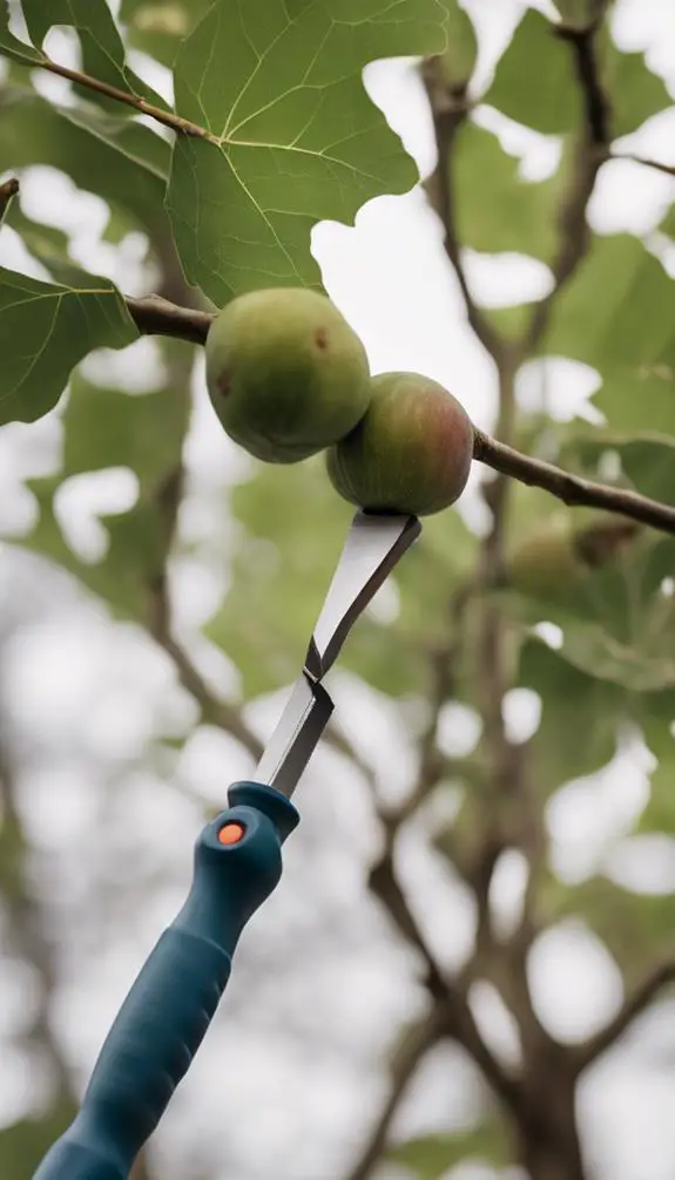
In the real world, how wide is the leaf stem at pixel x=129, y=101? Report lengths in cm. About 0.3 cm.
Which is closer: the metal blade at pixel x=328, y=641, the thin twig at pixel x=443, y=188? The metal blade.
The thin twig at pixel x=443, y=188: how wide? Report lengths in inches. About 0.4 in.
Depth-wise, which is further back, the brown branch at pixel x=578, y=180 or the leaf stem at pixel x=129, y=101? The brown branch.
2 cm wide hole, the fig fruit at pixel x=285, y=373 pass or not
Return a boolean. False
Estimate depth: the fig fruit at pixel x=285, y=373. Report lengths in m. About 0.535 m.
